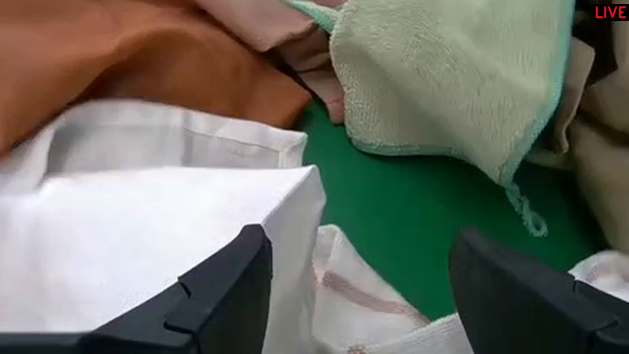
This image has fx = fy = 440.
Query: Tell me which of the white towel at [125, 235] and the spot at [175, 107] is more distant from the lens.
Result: It's the spot at [175, 107].
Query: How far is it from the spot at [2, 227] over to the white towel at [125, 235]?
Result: They're about 5.4cm apart.
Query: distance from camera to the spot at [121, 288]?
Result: Maybe 14.0cm.
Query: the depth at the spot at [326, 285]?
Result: 18.4cm.
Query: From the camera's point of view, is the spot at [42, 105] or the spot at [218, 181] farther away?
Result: The spot at [42, 105], by depth.
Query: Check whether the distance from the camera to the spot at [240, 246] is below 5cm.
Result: no
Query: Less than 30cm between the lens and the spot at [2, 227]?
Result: yes
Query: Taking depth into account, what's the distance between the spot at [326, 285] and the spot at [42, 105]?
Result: ~15.0cm
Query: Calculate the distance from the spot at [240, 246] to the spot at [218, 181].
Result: That's roughly 7.2cm.
